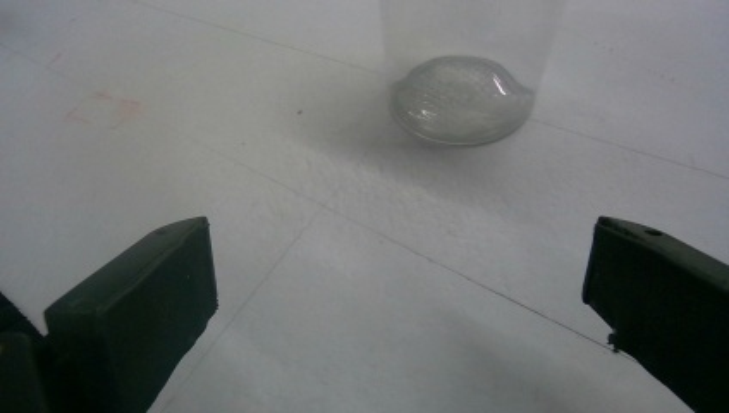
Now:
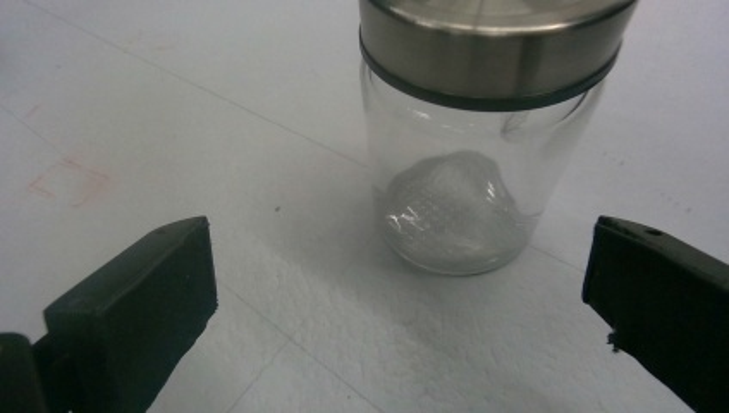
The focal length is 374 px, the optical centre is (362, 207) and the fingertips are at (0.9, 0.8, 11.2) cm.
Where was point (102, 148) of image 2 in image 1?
[128, 81]
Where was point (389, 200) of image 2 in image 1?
[405, 91]
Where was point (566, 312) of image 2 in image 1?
[565, 165]
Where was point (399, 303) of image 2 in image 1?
[418, 172]
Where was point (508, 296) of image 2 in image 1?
[514, 158]
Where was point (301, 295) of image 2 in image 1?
[330, 174]
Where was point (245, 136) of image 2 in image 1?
[261, 59]
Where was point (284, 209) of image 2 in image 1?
[306, 111]
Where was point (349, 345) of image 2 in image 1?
[377, 205]
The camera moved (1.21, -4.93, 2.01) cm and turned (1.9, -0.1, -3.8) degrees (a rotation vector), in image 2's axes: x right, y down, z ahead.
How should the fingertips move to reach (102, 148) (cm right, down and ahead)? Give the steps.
Match in image 1: (128, 81)
Lens distortion: small
Corrected for the turn = (128, 81) rotated by (-1.9, 0.1, 3.8) degrees = (140, 80)
Parallax in y = 80 - 148 = -68 px
Pixels from centre = 80 - 207 = -127 px
Depth = (focal length * move down - pixels from centre * move ahead) / parallax = (374 * (-4.93) - (-127) * 2.01) / (-68) = (-1843.82 - (-255.27)) / (-68) = -1588.55 / (-68) = 23.4 cm
Right of the camera: about -16.4 cm
Down from the camera: about -3.7 cm
From the fingertips = (right, down, depth) - fingertips = (-16.4, -3.7, 23.4) - (0.9, 0.8, 11.2) = (-17.3, -4.5, 12.2) cm
Is that point where the fingertips would close? no
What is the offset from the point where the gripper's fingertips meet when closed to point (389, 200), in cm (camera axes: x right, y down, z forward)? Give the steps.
Match in image 1: (405, 91)
Lens distortion: small
Corrected for the turn = (405, 91) rotated by (-1.9, 0.1, 3.8) degrees = (412, 108)
Parallax in y = 108 - 200 = -92 px
Pixels from centre = 108 - 207 = -99 px
Depth = (focal length * move down - pixels from centre * move ahead) / parallax = (374 * (-4.93) - (-99) * 2.01) / (-92) = (-1843.82 - (-198.99)) / (-92) = -1644.83 / (-92) = 17.9 cm
Right of the camera = (x - centre x) * depth / focal length = (389 - 362) * 17.9 / 374 = 1.3 cm
Down from the camera = (y - centre y) * depth / focal length = (200 - 207) * 17.9 / 374 = -0.3 cm
From the fingertips = (right, down, depth) - fingertips = (1.3, -0.3, 17.9) - (0.9, 0.8, 11.2) = (0.4, -1.1, 6.7) cm
Is that point where the fingertips would close? no
